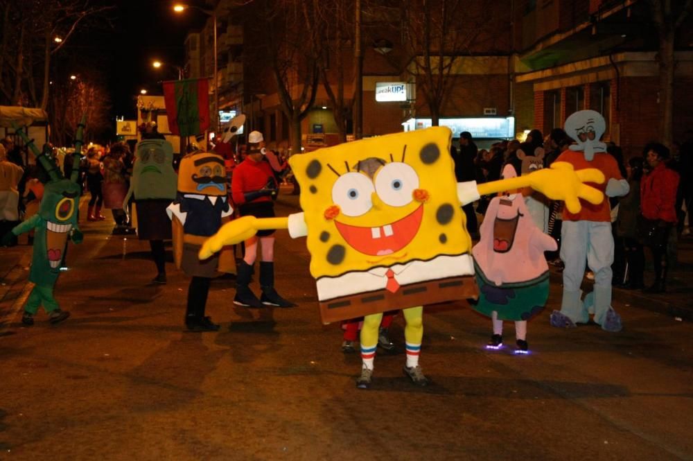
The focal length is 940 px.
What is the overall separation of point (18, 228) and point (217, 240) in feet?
11.6

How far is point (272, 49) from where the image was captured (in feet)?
120

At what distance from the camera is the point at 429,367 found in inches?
310

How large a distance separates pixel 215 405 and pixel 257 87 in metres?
62.9

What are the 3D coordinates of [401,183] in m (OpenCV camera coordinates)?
(0.40, -0.34, 6.81)

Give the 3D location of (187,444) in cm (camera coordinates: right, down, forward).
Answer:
(-98, 132, 582)

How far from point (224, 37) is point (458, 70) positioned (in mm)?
42191

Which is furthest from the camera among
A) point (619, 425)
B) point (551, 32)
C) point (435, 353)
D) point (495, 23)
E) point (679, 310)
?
point (495, 23)

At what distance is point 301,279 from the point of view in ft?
44.0

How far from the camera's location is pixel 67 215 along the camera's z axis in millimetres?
9867

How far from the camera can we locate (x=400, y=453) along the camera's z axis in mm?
5613

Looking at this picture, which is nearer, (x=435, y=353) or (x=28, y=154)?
(x=435, y=353)

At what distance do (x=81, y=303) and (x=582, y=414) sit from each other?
6.95 meters

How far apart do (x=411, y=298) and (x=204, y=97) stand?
11609 millimetres

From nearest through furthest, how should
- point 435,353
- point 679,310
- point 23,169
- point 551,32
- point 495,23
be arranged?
1. point 435,353
2. point 679,310
3. point 23,169
4. point 551,32
5. point 495,23

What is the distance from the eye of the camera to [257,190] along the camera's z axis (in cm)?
1083

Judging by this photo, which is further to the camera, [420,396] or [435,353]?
[435,353]

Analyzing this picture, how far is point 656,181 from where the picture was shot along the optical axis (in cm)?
1139

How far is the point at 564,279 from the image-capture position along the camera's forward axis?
9836 mm

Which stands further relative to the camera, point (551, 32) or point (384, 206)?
point (551, 32)

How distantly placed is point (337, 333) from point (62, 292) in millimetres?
4633

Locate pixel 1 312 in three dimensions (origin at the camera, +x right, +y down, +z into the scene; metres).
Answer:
(-3.99, 0.95, 10.91)

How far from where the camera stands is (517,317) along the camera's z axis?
27.3 ft
